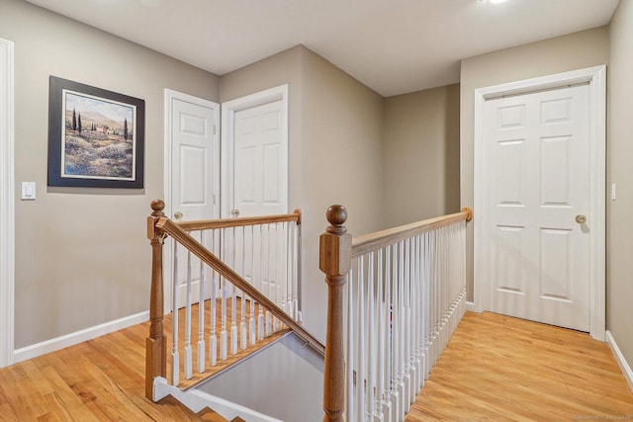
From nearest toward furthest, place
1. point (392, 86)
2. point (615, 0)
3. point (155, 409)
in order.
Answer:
1. point (155, 409)
2. point (615, 0)
3. point (392, 86)

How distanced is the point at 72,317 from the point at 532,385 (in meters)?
3.11

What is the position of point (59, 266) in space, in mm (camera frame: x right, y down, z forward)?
(-1894, 409, 2277)

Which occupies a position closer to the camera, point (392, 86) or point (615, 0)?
point (615, 0)

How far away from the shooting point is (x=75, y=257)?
236cm

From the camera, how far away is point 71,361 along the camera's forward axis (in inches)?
82.0

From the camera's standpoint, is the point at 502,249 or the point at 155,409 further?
the point at 502,249

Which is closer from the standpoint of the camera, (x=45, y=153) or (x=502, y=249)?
(x=45, y=153)

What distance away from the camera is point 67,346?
2.29 metres

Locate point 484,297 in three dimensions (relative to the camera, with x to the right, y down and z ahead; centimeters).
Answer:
(153, 80, 282)

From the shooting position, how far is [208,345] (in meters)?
2.37

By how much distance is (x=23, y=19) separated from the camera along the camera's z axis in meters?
2.09

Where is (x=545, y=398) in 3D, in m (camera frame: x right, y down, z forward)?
(1.19, 0.97, 1.60)

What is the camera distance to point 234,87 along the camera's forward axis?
325cm

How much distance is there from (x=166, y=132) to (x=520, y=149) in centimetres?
320

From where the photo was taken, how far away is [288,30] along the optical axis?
2500 mm

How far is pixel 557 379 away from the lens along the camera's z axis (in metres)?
1.77

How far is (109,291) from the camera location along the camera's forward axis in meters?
2.55

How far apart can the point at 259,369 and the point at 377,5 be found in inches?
107

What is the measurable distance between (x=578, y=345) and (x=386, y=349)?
1846 mm

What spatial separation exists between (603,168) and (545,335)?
4.39ft

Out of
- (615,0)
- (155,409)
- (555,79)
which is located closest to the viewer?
(155,409)

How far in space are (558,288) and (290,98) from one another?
9.17 feet
